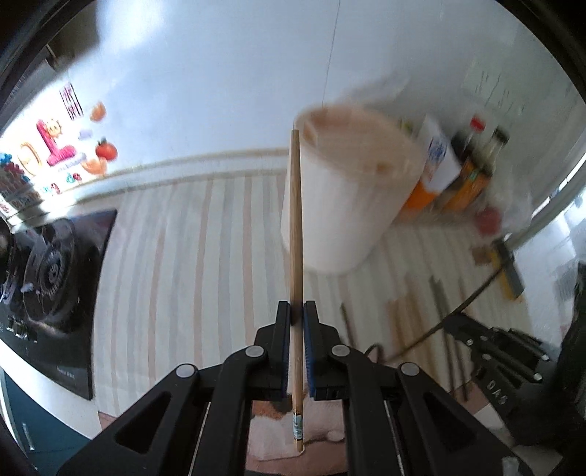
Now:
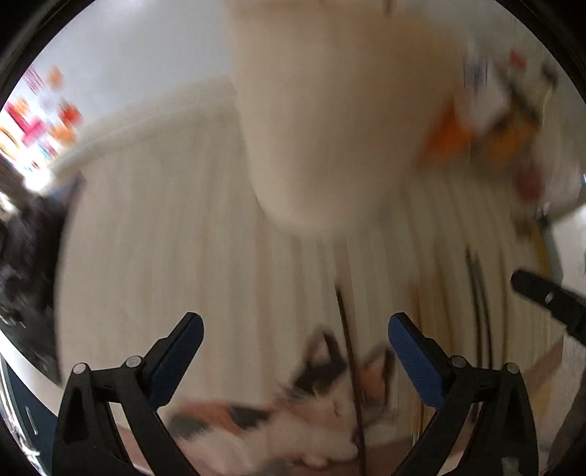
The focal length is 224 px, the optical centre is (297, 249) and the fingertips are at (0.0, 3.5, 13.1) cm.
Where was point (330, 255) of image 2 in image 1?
[335, 282]
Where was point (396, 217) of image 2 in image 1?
[379, 258]
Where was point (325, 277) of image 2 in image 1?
[333, 300]
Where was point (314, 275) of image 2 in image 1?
[326, 299]
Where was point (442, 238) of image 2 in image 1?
[413, 270]
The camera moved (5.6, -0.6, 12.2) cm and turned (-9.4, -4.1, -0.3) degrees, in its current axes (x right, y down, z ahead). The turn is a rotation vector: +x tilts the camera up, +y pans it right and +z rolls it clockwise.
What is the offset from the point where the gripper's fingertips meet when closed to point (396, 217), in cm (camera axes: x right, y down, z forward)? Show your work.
Match in image 1: (379, 258)
Lens distortion: small
Without the rotation = (379, 258) rotated by (9.4, 4.1, 0.3) degrees = (398, 221)
Parallax in y = 221 - 217 = 4 px, too small to triangulate
Estimated depth ≈ 23.4 cm
Right of the camera ≈ 11.2 cm
Down from the camera ≈ -3.6 cm
Offset = (right, down, depth) - fingertips = (11.2, -3.6, 23.4) - (0.0, 3.5, 13.1) = (11.2, -7.1, 10.3) cm
Between the fingers? no
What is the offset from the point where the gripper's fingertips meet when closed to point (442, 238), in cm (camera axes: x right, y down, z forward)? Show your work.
Match in image 1: (413, 270)
Lens distortion: too large to triangulate
Estimated depth ≈ 23.2 cm
Right of the camera ≈ 17.8 cm
Down from the camera ≈ -1.4 cm
Offset = (right, down, depth) - fingertips = (17.8, -1.4, 23.2) - (0.0, 3.5, 13.1) = (17.8, -4.9, 10.1) cm
Between the fingers? no
